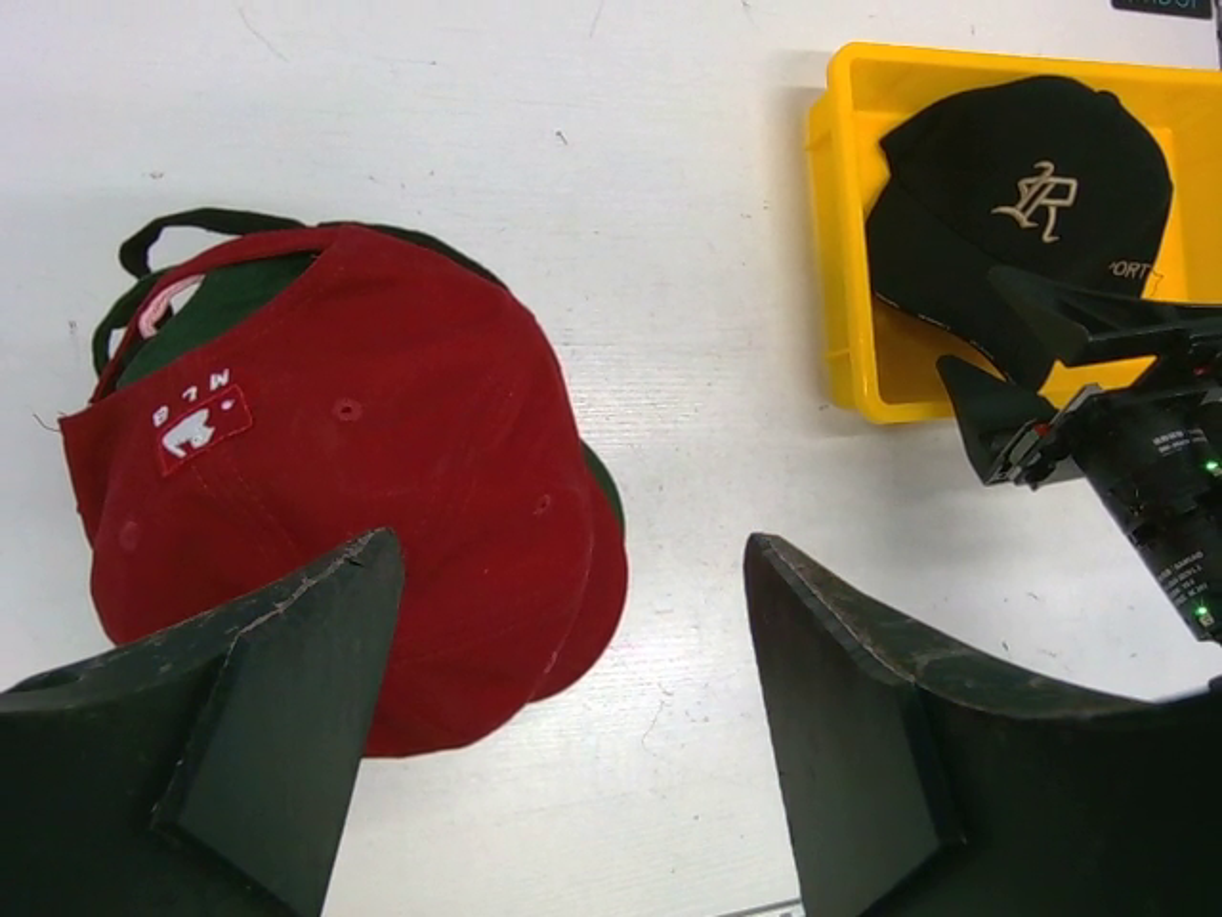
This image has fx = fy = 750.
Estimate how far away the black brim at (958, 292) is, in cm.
48.6
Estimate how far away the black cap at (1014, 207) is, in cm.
51.5
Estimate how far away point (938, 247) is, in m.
0.510
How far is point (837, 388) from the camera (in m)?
0.530
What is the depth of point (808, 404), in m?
0.535
